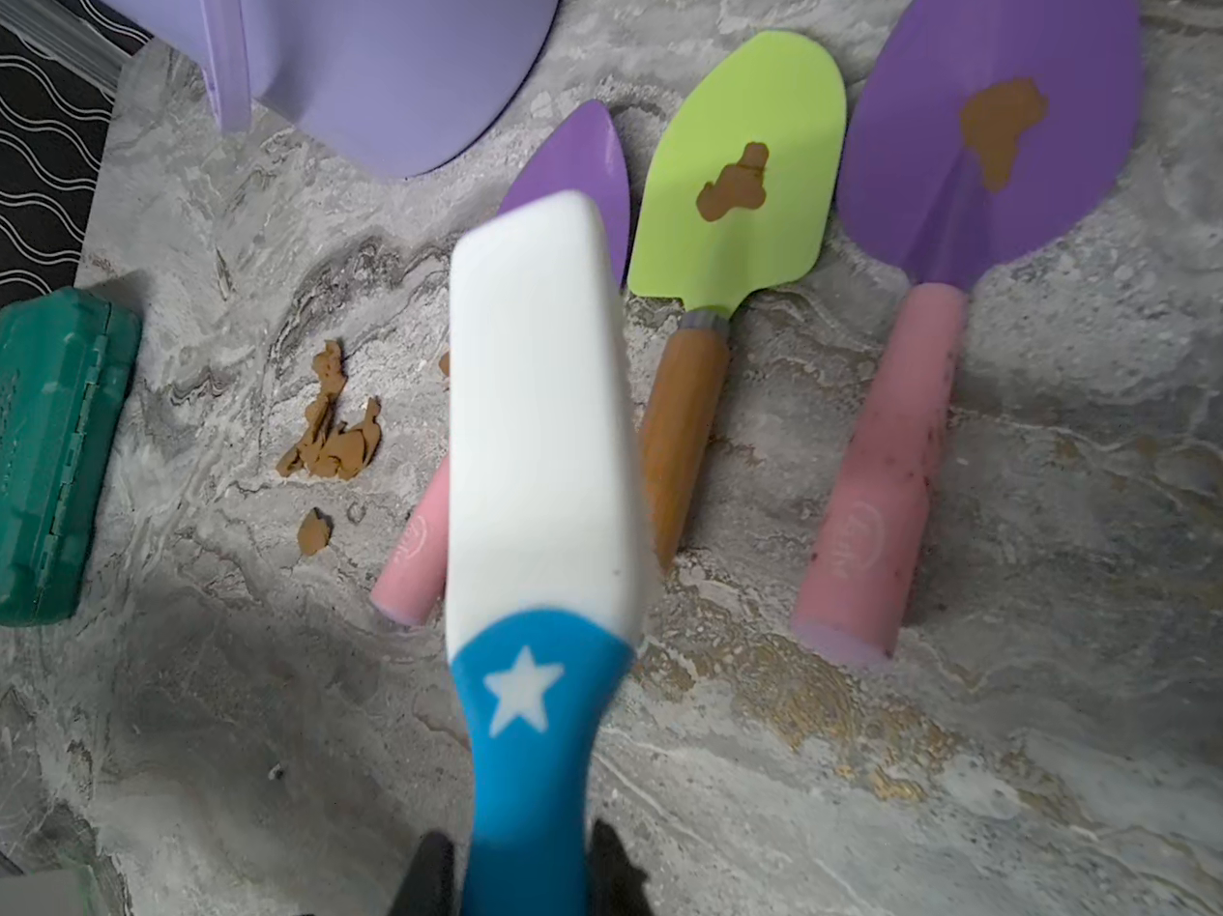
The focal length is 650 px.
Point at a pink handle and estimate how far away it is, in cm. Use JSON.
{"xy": [855, 588], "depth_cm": 16.5}
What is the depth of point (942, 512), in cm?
18.8
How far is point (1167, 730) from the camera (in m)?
0.153
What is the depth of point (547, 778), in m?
0.086
